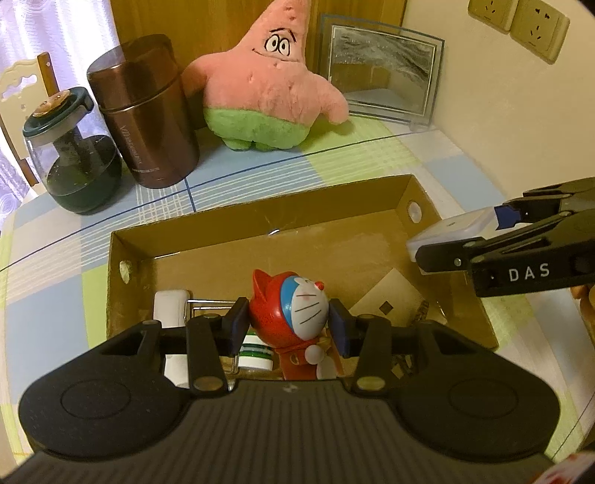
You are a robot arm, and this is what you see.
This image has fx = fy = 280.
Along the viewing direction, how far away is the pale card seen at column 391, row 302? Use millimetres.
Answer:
Somewhere near 267 mm.
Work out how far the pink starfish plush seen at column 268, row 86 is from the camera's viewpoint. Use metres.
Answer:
0.294 m, roughly.
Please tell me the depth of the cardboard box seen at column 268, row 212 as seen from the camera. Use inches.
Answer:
Depth: 11.1 in.
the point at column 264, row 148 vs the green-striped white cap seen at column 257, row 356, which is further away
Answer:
The point at column 264, row 148, I'd say.
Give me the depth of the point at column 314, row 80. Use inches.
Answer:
That's 13.0 in.
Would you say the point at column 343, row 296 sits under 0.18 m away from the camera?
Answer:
No
